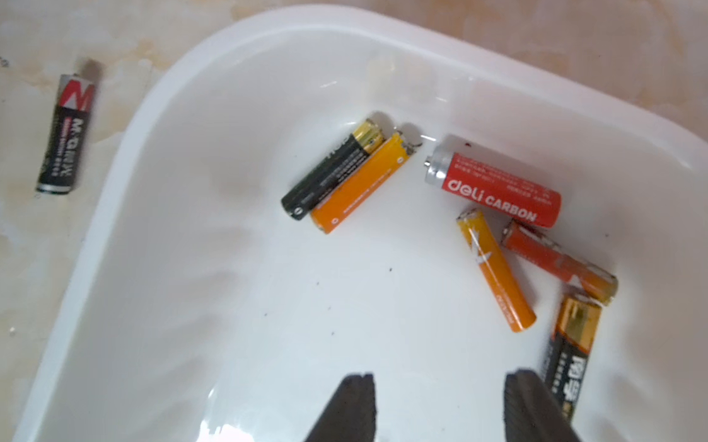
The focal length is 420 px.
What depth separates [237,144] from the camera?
13.8 centimetres

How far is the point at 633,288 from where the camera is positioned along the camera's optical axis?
0.481ft

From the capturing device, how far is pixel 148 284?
131 mm

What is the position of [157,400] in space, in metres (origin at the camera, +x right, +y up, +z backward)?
(-0.060, -0.052, -0.157)

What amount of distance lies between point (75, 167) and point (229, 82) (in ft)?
0.347

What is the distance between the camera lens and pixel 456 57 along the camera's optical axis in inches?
3.88

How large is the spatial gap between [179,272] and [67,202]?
0.269ft

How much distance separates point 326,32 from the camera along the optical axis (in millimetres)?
105

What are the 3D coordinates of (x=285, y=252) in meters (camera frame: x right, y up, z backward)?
(-0.024, -0.010, -0.172)

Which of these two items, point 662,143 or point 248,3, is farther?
point 248,3

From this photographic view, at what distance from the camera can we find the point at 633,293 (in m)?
0.147

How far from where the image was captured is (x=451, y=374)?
16.2 centimetres

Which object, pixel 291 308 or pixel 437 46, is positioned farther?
pixel 291 308

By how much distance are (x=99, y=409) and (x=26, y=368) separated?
88 mm

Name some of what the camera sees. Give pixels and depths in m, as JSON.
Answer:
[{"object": "storage box", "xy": [192, 160], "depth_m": 0.125}]

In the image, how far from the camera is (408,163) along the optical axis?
160 millimetres

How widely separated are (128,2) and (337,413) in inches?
6.89

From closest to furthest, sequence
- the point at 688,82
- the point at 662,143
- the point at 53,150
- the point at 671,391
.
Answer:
the point at 662,143 < the point at 671,391 < the point at 688,82 < the point at 53,150
